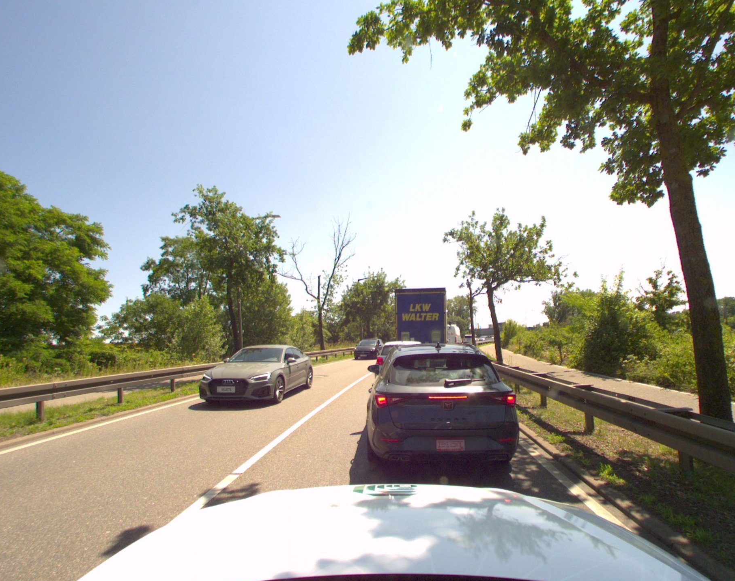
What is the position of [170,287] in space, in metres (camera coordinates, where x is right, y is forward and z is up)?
(-20.92, 42.93, 0.22)

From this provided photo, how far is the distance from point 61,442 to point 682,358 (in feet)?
40.8

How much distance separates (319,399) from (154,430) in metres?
4.04

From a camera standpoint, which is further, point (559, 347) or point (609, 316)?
point (559, 347)

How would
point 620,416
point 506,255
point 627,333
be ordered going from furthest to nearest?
point 506,255
point 627,333
point 620,416

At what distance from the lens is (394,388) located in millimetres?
3997

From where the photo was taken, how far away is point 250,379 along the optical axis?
31.5ft

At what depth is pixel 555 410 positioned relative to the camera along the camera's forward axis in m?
6.82

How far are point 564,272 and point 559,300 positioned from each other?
5.18 metres

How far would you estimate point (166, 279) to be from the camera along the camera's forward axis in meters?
42.9

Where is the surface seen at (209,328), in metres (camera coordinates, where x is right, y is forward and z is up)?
(-10.15, 25.73, -2.52)

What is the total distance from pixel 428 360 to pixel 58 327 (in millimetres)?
22995

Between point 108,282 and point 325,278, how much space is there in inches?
551

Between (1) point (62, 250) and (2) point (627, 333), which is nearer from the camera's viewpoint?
(2) point (627, 333)

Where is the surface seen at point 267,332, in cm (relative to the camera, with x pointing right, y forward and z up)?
(-737, 2933, -319)

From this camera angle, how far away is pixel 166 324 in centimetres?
3024

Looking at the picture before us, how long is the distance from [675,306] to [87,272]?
3036 cm

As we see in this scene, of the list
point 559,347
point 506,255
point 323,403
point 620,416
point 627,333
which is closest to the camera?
point 620,416

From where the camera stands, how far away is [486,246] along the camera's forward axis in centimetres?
1521

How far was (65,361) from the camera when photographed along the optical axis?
19209mm

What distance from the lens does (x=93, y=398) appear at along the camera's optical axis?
31.7 feet

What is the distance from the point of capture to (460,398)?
3.85m
